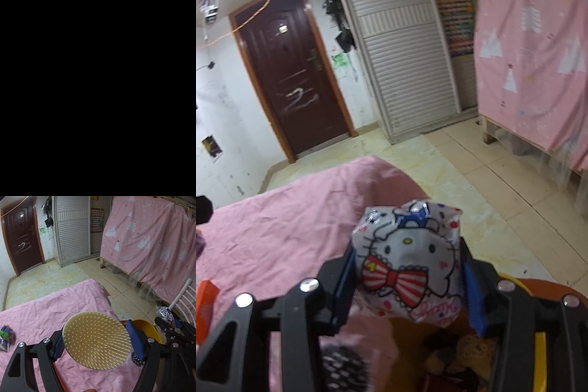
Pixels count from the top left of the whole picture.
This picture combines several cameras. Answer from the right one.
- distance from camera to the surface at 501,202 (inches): 47.3
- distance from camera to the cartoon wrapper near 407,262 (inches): 3.5
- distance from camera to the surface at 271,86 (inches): 82.7
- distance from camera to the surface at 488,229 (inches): 43.0
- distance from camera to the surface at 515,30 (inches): 35.4
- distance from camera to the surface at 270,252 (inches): 10.1
